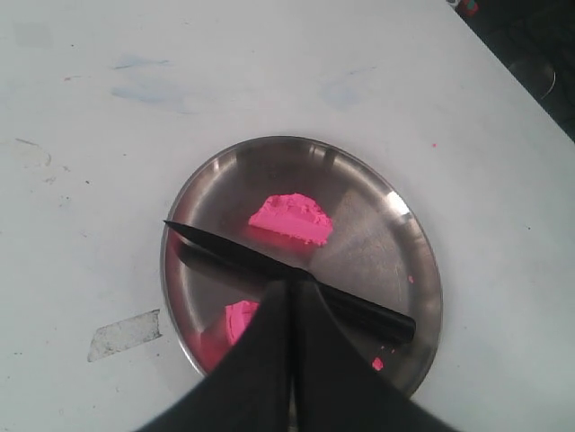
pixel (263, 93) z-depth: 18.9 inches.
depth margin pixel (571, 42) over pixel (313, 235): 75.9 inches.
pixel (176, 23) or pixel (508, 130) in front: Pixel (176, 23).
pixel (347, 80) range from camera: 21.0 inches.
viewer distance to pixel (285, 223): 15.2 inches.
